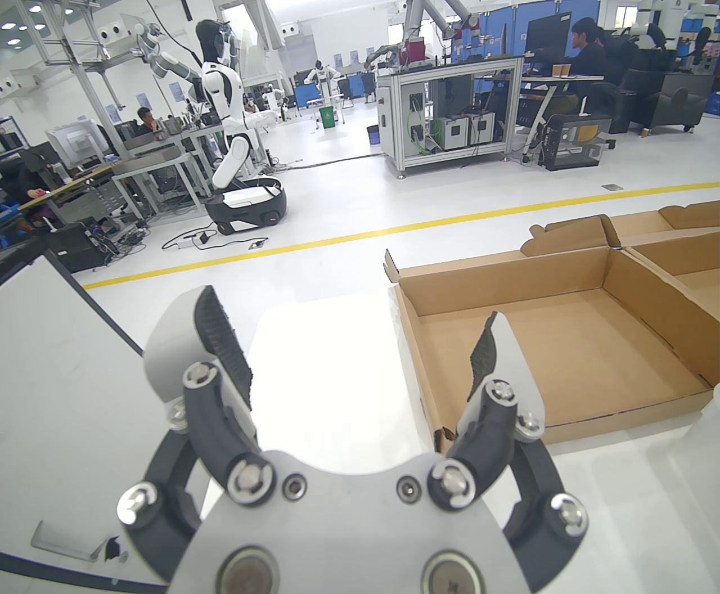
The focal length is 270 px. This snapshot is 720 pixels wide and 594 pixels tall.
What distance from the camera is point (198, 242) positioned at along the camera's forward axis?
2.509 metres

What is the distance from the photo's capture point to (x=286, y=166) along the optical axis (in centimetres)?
386.5

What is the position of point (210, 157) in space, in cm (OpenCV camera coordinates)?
(-168.2, -171.1, 313.4)

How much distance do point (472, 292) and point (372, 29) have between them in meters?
6.398

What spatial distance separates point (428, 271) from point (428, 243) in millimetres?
1535

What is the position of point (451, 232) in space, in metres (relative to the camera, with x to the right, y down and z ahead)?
(0.711, -0.482, 1.889)

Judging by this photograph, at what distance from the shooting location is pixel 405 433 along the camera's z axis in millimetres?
293

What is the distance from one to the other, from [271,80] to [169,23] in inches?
87.56

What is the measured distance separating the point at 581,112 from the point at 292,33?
5361mm

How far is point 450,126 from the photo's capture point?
2.585 m

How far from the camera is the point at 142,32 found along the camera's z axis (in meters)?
2.290

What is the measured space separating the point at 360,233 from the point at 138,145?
317.2cm

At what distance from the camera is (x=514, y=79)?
236.7 centimetres

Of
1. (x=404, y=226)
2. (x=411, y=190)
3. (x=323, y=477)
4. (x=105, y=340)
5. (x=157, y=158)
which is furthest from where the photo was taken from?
(x=157, y=158)

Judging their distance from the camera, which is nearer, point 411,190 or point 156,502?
point 156,502

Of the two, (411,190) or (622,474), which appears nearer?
(622,474)

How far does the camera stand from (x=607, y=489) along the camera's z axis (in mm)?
214

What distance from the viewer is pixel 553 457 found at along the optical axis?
0.244 metres

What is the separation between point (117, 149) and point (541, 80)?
455.5 centimetres

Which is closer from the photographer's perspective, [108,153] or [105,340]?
[105,340]

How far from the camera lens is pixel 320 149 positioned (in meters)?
4.271

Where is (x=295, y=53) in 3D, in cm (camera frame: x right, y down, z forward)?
(-113.8, -510.0, 527.1)

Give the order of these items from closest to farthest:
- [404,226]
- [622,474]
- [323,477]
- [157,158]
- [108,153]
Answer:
[323,477], [622,474], [404,226], [157,158], [108,153]
